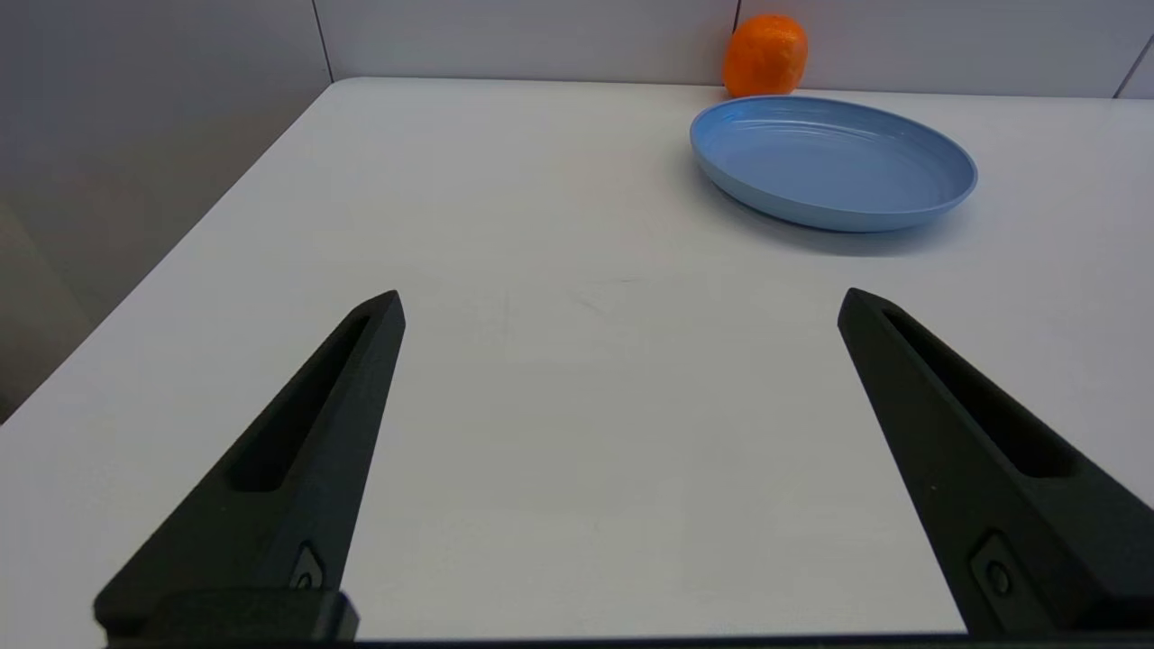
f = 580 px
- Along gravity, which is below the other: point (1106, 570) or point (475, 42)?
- It's point (475, 42).
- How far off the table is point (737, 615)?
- It's 0 inches up.
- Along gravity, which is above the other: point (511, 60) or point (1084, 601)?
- It's point (1084, 601).
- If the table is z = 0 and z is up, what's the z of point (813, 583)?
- Its height is 0 inches.
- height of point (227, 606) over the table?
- It's 5 inches up.
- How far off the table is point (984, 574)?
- It's 5 inches up.
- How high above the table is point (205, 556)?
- Its height is 5 inches.
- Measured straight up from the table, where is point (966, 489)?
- Its height is 5 inches.
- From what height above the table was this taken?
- It's 8 inches up.
